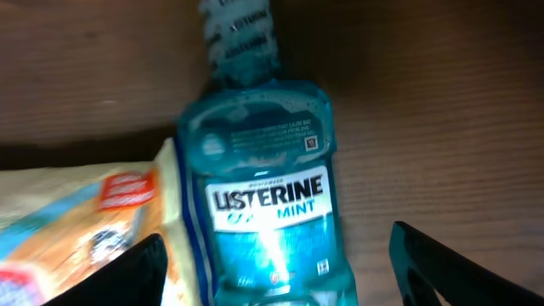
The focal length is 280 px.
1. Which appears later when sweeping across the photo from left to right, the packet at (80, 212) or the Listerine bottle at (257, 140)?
The Listerine bottle
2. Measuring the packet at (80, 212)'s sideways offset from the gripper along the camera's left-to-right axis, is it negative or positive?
Negative
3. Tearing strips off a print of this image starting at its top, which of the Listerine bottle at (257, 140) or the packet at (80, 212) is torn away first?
The Listerine bottle
